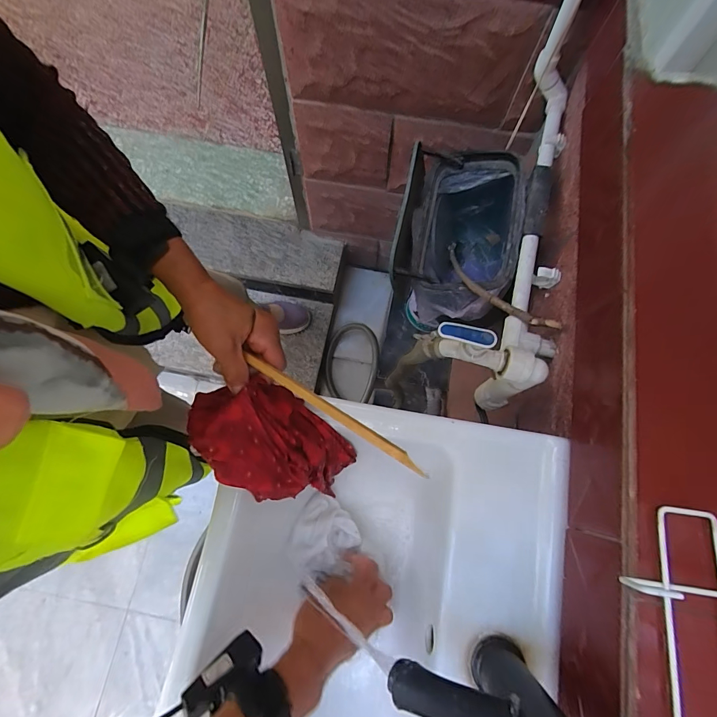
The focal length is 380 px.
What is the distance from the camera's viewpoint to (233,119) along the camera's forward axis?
1.352 meters

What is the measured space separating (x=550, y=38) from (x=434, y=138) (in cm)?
25.5

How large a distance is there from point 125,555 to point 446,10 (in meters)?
1.399

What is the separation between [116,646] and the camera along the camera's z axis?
3.307 feet

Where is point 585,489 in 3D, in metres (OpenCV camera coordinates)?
(0.208, 0.120, 0.346)

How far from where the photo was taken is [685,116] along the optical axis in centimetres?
40.3

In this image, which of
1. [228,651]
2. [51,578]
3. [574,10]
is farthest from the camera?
[51,578]

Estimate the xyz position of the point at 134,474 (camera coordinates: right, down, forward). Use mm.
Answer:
(-203, 105, 343)

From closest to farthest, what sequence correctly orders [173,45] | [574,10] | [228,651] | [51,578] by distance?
[228,651], [574,10], [51,578], [173,45]

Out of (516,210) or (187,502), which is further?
(187,502)

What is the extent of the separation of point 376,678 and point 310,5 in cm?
91.6

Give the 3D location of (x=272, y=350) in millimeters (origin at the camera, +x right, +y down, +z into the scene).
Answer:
(-85, -8, 378)

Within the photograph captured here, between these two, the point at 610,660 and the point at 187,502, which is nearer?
the point at 610,660

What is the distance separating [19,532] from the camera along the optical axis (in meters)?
0.222

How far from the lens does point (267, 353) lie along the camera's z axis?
376 millimetres

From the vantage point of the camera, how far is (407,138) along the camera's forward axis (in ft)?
2.546

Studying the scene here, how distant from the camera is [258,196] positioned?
1.233 m

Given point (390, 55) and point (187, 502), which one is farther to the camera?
point (187, 502)

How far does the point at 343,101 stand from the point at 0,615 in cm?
152.4

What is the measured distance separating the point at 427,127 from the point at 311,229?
20.28 inches

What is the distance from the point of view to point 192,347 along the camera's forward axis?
1.159m

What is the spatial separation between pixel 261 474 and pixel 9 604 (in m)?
1.210

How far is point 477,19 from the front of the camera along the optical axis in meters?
0.554
